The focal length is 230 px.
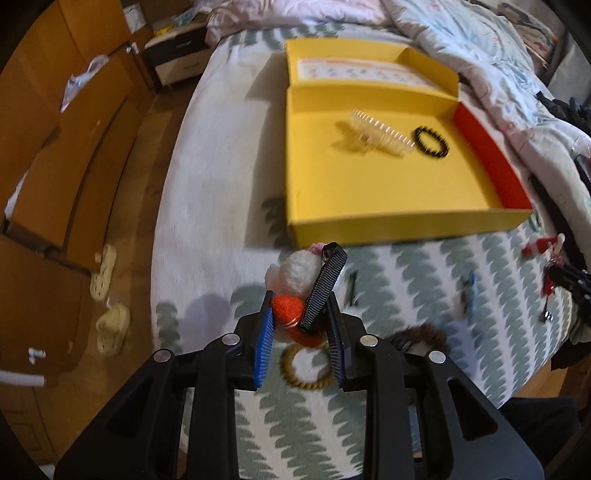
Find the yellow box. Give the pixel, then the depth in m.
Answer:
[369, 218], 0.197 m

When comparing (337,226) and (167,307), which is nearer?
(337,226)

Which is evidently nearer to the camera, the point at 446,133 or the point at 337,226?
the point at 337,226

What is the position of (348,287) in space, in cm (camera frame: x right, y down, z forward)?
(5.4, 4.9, 23.5)

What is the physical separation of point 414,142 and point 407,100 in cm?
9.7

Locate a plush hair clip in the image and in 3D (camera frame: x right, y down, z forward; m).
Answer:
(295, 275), at (-0.001, 0.018, 0.119)

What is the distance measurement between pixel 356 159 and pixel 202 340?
0.295 m

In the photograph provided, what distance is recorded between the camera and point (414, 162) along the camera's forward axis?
280 mm

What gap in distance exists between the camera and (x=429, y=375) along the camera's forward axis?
0.055 m

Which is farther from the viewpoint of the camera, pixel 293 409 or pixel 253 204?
pixel 253 204

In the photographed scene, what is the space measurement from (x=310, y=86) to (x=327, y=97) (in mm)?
35

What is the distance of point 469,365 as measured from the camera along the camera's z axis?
18.6 cm

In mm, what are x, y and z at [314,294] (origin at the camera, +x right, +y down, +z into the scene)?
(8, 26, 109)

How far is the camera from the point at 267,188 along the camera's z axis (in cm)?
27.6

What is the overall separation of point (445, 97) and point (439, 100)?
0.017 meters

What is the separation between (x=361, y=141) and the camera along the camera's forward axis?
305mm

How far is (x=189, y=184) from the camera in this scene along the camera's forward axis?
30.0cm

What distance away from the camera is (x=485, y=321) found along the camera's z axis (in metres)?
0.202

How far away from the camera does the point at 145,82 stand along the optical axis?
3.225ft
